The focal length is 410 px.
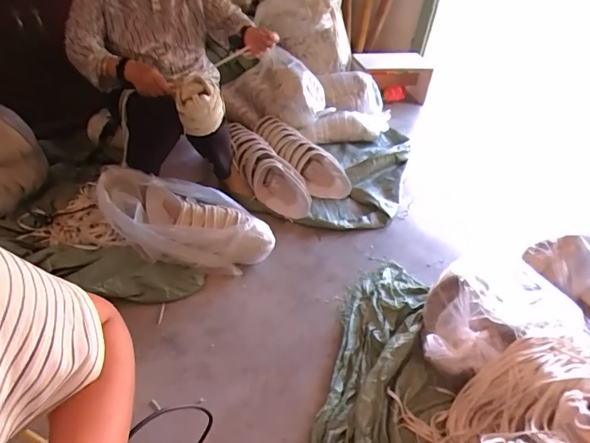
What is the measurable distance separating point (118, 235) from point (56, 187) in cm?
31.2

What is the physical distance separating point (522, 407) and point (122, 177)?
3.700 ft

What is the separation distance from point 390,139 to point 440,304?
3.255 feet

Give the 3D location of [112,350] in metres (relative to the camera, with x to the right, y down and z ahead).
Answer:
(-0.164, 0.116, 0.369)

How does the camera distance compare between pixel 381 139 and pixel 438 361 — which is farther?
pixel 381 139

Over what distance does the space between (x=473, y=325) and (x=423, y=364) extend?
0.518 feet

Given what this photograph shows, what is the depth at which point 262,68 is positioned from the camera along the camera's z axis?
1.555m

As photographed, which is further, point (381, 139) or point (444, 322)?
point (381, 139)

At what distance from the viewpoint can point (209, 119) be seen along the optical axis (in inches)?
42.80

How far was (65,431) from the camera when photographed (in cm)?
30.1

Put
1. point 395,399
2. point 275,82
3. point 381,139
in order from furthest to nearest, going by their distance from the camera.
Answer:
point 381,139, point 275,82, point 395,399

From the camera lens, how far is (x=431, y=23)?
83.84 inches

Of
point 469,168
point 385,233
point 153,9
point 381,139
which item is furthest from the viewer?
point 469,168

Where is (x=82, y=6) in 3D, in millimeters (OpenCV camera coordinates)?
(-550, -557, 1059)

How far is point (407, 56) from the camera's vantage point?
2.121 metres

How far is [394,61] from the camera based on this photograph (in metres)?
2.070

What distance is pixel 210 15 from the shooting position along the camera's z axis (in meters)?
1.185

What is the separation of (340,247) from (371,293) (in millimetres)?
211

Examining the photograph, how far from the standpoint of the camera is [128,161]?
1219 millimetres

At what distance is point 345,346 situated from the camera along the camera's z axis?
105.5 centimetres

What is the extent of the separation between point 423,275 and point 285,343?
20.11 inches

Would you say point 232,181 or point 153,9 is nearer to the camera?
point 153,9

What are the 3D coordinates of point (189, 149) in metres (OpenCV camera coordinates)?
(-0.349, -0.238, 1.354)
